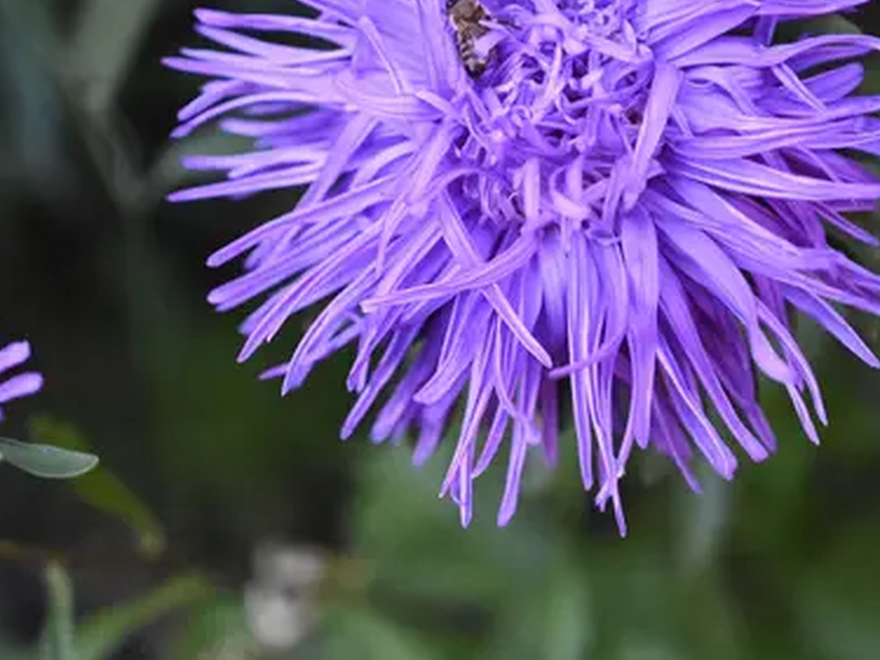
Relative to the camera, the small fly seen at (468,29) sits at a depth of 300 millimeters.
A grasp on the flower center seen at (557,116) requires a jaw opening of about 26 millimeters.
